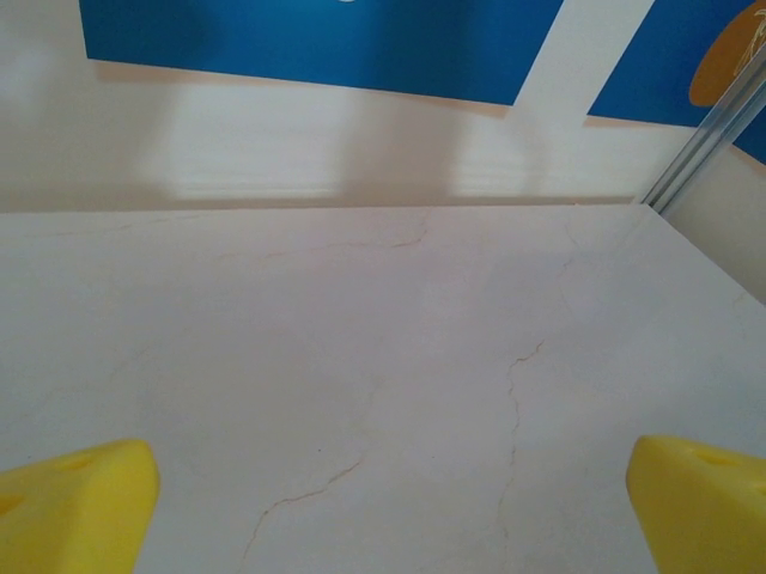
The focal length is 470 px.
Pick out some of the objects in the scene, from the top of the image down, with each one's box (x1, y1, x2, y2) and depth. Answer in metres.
1. blue poster: [80, 0, 563, 105], 0.478 m
2. blue poster: [590, 0, 766, 163], 0.604 m
3. metal pole: [642, 44, 766, 214], 0.670 m

